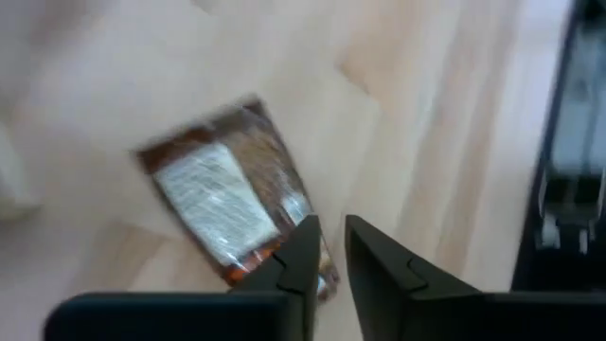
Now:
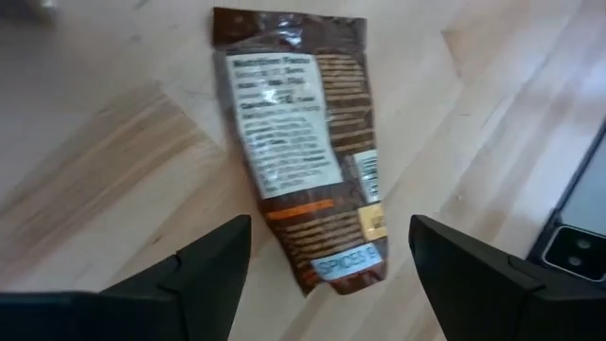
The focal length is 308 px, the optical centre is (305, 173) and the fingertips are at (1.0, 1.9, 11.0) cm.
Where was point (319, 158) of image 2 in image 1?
[253, 219]
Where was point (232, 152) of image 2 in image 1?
[188, 238]
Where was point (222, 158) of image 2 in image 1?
[182, 245]
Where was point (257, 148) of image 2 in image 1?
[201, 229]
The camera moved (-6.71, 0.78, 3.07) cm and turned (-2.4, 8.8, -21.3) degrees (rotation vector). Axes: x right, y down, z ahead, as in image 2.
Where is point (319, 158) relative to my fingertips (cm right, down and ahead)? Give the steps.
In image 1: (253, 219)
Lens distortion: small
With the camera's turn undone = (253, 219) rotated by (2.4, -8.8, 21.3) degrees = (193, 176)
Disparity in x = 193 − 319 = -126 px
Pixels from centre = 193 − 305 = -112 px
Depth = (focal length × move right − pixels from centre × move ahead) / disparity = (308 × (-6.71) − (-112) × 3.07) / (-126) = (-2066.68 − (-343.84)) / (-126) = -1722.84 / (-126) = 13.7 cm
Right of the camera = (x − centre x) × depth / focal length = (319 − 305) × 13.7 / 308 = 0.6 cm
Down from the camera = (y − centre y) × depth / focal length = (158 − 173) × 13.7 / 308 = -0.7 cm
Offset = (right, down, depth) − fingertips = (0.6, -0.7, 13.7) − (1.0, 1.9, 11.0) = (-0.4, -2.6, 2.7) cm
Would the fingertips close on that exact spot? no
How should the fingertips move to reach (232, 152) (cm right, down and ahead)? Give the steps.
In image 1: (188, 238)
Lens distortion: small
With the camera's turn undone = (188, 238) rotated by (2.4, -8.8, 21.3) degrees = (117, 170)
Disparity in x = 117 − 232 = -115 px
Pixels from centre = 117 − 305 = -188 px
Depth = (focal length × move right − pixels from centre × move ahead) / disparity = (308 × (-6.71) − (-188) × 3.07) / (-115) = (-2066.68 − (-577.16)) / (-115) = -1489.52 / (-115) = 13.0 cm
Right of the camera = (x − centre x) × depth / focal length = (232 − 305) × 13.0 / 308 = -3.1 cm
Down from the camera = (y − centre y) × depth / focal length = (152 − 173) × 13.0 / 308 = -0.9 cm
Offset = (right, down, depth) − fingertips = (-3.1, -0.9, 13.0) − (1.0, 1.9, 11.0) = (-4.1, -2.8, 2.0) cm
Would the fingertips close on that exact spot? no
